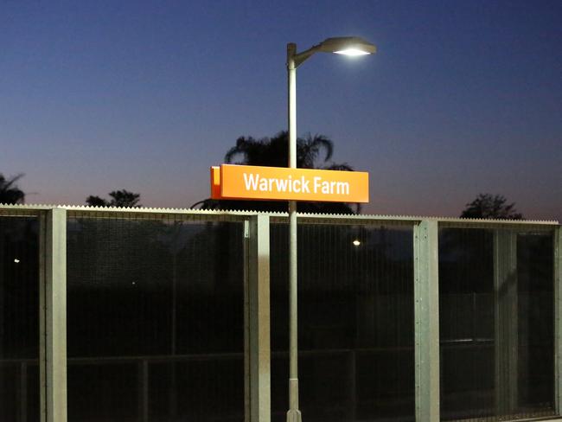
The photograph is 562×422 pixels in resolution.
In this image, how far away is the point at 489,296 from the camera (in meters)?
12.5

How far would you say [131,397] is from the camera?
31.7 feet

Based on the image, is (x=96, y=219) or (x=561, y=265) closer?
(x=96, y=219)

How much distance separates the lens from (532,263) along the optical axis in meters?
13.0

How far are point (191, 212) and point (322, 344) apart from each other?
8.62 feet

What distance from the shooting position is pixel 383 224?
1142 cm

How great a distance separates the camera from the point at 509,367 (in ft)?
41.3

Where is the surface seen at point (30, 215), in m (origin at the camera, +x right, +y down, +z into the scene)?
(-2.91, 0.06, 9.30)

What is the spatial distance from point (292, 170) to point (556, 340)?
5.94m

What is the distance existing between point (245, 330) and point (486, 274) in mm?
4245

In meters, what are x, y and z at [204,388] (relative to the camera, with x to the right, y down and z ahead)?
(-0.96, 2.24, 10.08)

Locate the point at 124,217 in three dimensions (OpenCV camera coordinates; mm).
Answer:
(-1901, 79, 9742)

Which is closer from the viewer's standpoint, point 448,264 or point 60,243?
point 60,243

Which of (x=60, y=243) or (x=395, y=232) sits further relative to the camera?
(x=395, y=232)

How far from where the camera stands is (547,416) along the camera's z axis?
12898mm

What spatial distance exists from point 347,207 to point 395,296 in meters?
21.6

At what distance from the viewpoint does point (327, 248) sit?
1099 cm

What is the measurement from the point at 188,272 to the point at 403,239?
3.36 metres

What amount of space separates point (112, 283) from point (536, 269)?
704 cm

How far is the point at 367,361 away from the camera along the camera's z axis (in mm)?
11188

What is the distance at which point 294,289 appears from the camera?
31.5 ft
